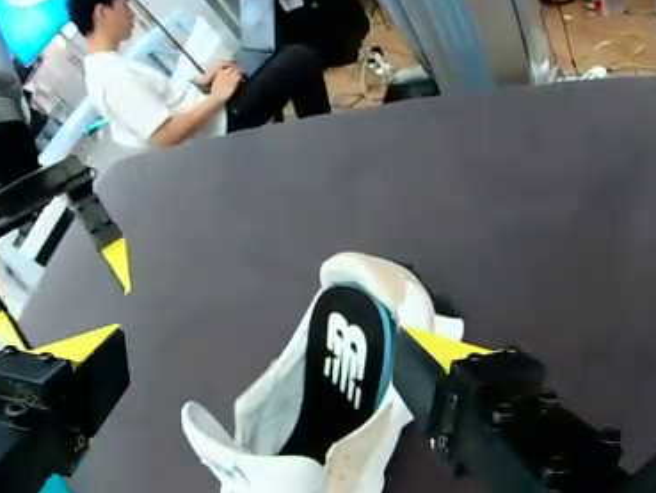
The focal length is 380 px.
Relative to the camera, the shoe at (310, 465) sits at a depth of 14.5 centimeters.
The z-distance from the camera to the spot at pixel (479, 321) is 27.7 centimeters.
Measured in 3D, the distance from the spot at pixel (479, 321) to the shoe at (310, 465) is 18.4 centimeters.
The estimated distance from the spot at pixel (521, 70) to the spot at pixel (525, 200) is 53.5 centimeters.
